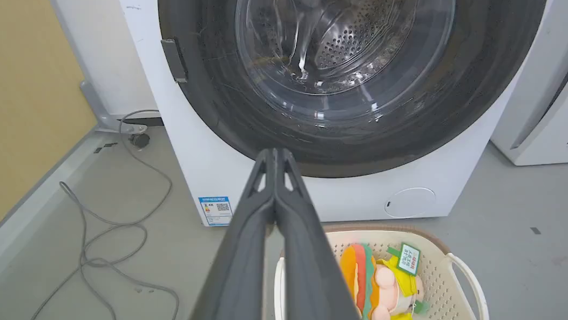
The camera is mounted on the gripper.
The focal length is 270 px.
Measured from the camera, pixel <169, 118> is 46 centimeters away.
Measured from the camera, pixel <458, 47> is 36 centimeters away.
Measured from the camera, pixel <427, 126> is 43 centimeters away.
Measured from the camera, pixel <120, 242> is 71 centimeters away.
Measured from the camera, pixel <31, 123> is 75 centimeters away.
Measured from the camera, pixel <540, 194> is 72 centimeters away.
